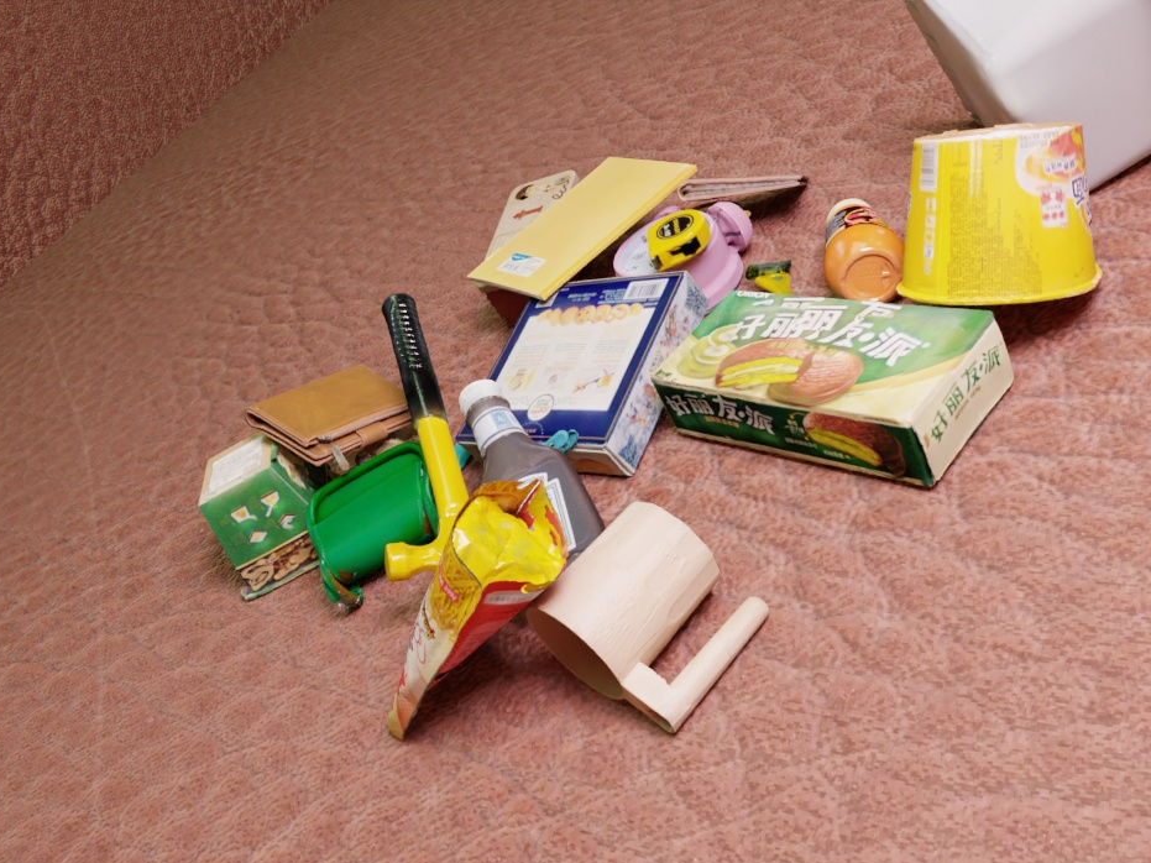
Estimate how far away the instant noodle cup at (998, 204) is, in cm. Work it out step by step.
Edges: (907, 214), (1090, 214)
Physical span ≈ 12.8 cm
Apparent span = 1090 − 907 = 183 px
Focal length ≈ 1130 px
Depth = focal length × physical span / apparent span = 1130 × 12.8 / 183 = 79.0 cm
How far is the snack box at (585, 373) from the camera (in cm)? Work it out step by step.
Edges: (673, 272), (583, 473)
Physical span ≈ 19.1 cm
Apparent span = √((673 − 583)² + (473 − 272)²) = 220 px
Depth = focal length × physical span / apparent span = 1130 × 19.1 / 220 = 98.1 cm
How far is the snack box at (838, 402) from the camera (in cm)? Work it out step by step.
Edges: (655, 370), (1001, 398)
Physical span ≈ 25.3 cm
Apparent span = √((1001 − 655)² + (398 − 370)²) = 347 px
Depth = focal length × physical span / apparent span = 1130 × 25.3 / 347 = 82.4 cm
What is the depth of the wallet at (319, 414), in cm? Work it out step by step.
Edges: (274, 441), (403, 391)
Physical span ≈ 12.5 cm
Apparent span = √((403 − 274)² + (441 − 391)²) = 138 px
Depth = focal length × physical span / apparent span = 1130 × 12.5 / 138 = 102.4 cm
